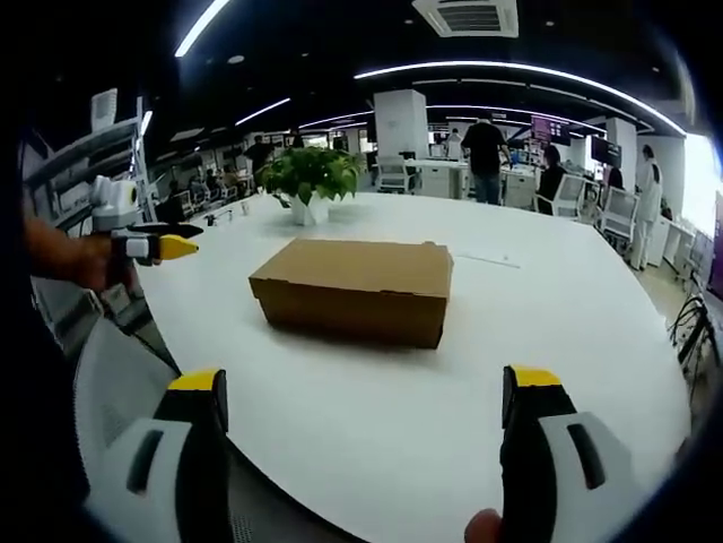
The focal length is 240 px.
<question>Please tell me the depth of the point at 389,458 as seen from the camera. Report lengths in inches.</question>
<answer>7.2 inches</answer>
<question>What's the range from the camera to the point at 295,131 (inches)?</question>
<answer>216.5 inches</answer>
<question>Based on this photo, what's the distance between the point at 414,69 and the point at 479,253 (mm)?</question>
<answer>5080 millimetres</answer>
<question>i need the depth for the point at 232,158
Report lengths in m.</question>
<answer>5.468 metres</answer>
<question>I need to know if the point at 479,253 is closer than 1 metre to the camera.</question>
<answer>yes</answer>
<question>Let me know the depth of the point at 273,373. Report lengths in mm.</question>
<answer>293 millimetres</answer>
